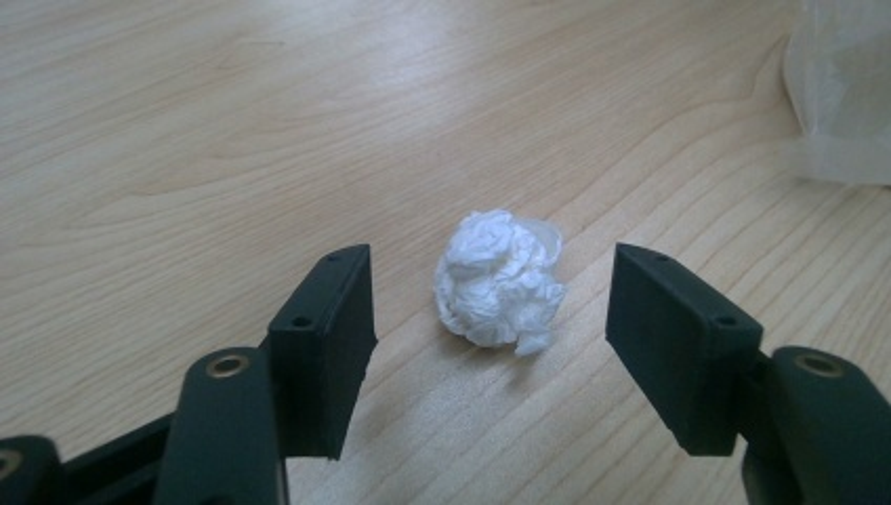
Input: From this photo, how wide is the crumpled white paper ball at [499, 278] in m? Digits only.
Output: 0.033
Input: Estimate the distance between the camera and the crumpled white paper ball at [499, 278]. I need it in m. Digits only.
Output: 0.121
